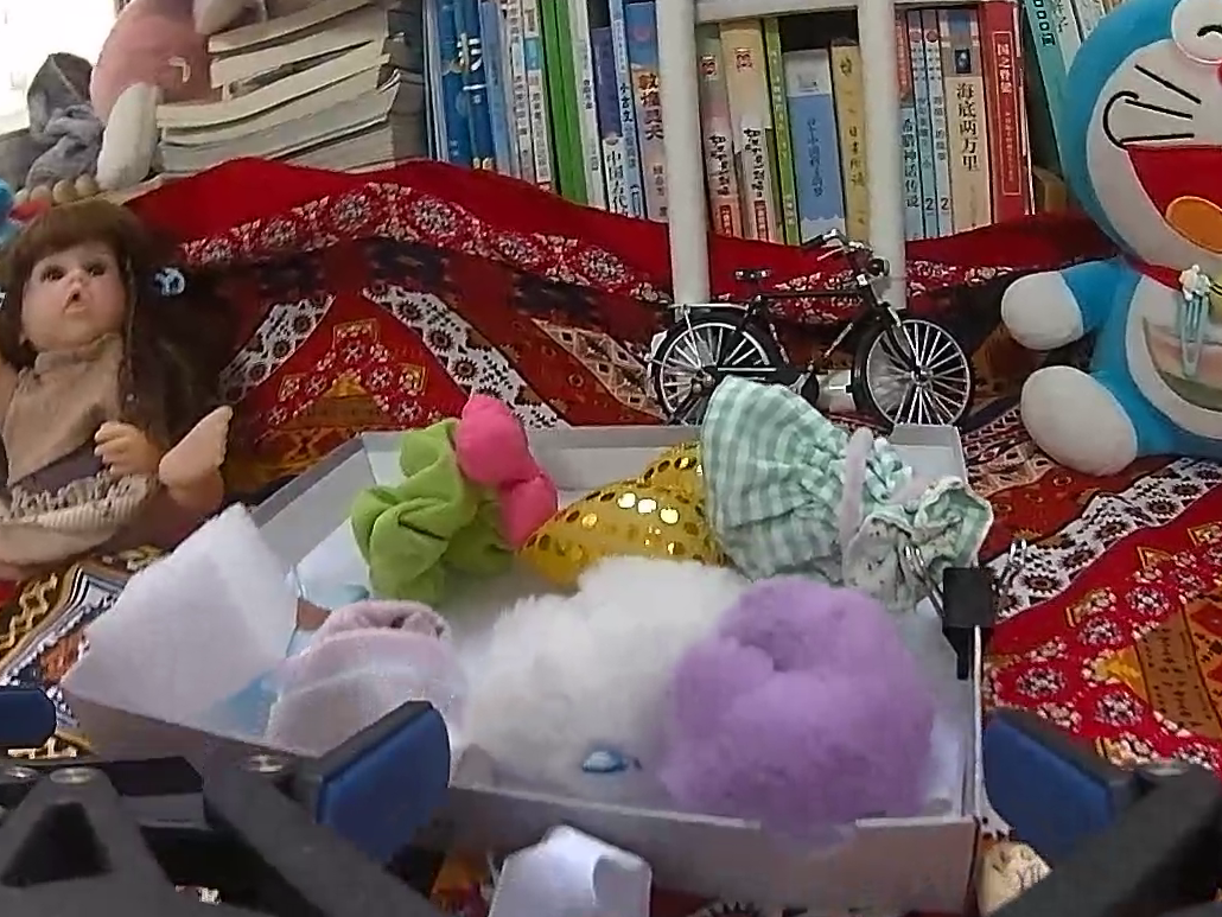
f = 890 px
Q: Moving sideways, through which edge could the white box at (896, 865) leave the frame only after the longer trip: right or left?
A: left
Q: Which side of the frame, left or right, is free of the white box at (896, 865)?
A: left
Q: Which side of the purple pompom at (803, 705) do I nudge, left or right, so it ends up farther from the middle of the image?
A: left
